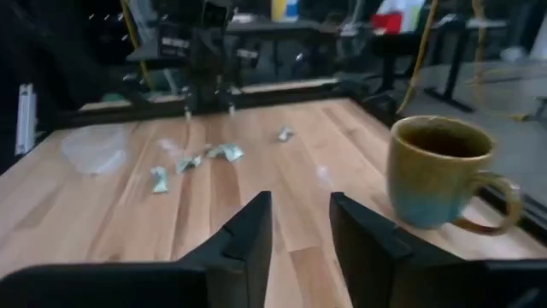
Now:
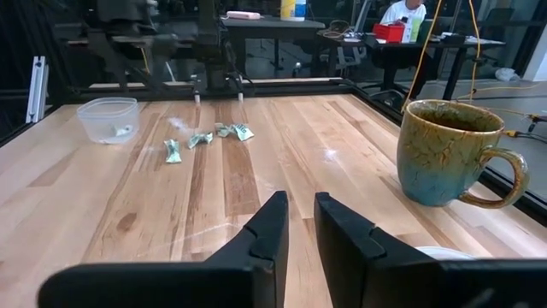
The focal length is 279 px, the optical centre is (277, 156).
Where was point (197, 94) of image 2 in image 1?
[187, 110]
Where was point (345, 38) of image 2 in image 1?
[342, 31]
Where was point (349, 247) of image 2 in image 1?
on the gripper
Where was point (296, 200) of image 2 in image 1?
[282, 229]
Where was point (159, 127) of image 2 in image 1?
[147, 151]
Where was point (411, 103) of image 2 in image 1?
[400, 121]
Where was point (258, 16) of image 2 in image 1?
[249, 20]
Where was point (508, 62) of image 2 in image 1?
[513, 40]
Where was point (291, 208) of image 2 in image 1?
[276, 237]
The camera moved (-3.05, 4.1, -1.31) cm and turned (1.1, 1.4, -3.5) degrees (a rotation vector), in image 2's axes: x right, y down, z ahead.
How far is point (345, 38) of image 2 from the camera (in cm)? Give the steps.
Same point in image 1: (342, 31)
Lens distortion: small
Without the rotation = (342, 31) rotated by (-1.1, -1.4, 3.5) degrees = (342, 42)
Shift in y = 42 - 38 = 4 px, too small to triangulate
Depth by eye ≈ 240.8 cm
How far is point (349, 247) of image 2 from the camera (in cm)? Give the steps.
Same point in image 1: it moves with the camera, so can't triangulate
Depth by eye ≈ 6.9 cm
